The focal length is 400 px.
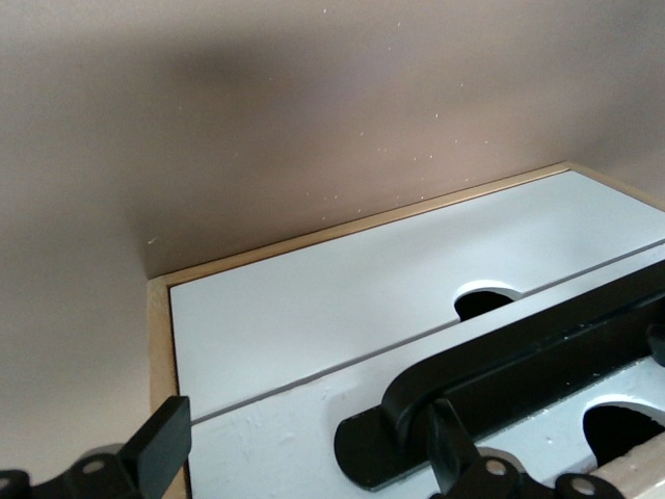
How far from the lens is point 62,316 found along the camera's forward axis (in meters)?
0.24

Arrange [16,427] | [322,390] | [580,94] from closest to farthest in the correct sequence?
[322,390]
[16,427]
[580,94]

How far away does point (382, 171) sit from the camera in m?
0.28

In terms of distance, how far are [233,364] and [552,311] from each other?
158 millimetres

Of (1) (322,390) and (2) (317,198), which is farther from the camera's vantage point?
(2) (317,198)

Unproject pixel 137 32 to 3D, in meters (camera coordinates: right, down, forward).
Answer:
(-0.091, -0.101, 0.183)

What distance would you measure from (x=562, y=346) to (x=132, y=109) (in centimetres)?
22.8

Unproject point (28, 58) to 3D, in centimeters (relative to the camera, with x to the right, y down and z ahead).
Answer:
(-13.3, -8.5, 17.3)

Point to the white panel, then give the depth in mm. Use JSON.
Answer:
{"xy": [344, 301], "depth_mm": 244}

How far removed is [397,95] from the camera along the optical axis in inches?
9.89

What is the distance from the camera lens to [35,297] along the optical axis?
232mm

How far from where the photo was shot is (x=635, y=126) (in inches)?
14.17

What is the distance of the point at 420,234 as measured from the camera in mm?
292

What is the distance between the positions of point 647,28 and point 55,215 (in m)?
0.42

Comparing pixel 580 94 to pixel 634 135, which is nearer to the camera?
pixel 580 94

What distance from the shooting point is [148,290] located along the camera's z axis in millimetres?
258

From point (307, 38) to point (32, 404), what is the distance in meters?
0.29

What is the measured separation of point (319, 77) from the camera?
0.23m
